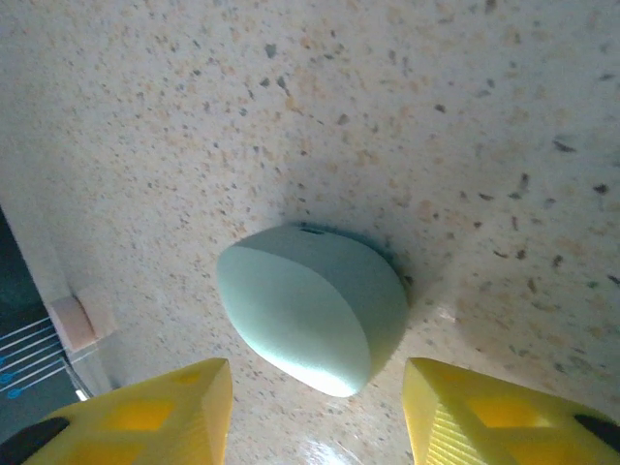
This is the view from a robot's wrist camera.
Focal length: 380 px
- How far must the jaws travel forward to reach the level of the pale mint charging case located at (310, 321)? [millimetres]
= 6
